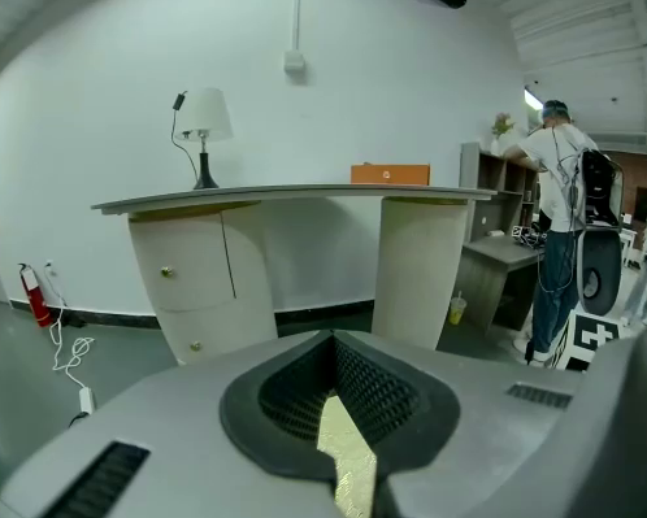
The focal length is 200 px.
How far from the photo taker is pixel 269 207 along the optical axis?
85.7cm

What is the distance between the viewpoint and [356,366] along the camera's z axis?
8.9cm

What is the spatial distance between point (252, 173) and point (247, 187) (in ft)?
1.85

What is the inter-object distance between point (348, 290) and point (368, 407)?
1042mm

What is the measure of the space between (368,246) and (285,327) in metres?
0.64

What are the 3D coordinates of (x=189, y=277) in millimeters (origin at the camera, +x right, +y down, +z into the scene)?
(-305, 47, 401)

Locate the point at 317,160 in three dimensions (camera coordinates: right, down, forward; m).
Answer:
(-0.030, -0.455, 0.835)

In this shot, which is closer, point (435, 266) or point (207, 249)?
point (207, 249)

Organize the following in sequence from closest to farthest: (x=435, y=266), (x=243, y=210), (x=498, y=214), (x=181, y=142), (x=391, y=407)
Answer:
(x=391, y=407), (x=243, y=210), (x=435, y=266), (x=181, y=142), (x=498, y=214)

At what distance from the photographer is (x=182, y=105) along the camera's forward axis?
47.8 cm

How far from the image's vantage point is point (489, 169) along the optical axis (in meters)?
0.99

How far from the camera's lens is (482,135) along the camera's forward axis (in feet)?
3.00

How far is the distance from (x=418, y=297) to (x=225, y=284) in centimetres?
55.9

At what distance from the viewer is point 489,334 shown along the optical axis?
0.91 meters

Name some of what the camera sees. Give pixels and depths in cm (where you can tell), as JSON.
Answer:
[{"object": "white counter", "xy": [296, 191], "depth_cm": 36.4}, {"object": "person", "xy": [561, 229]}]

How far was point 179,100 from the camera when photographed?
0.47 meters

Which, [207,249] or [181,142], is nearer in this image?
[207,249]

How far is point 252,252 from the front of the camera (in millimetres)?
516
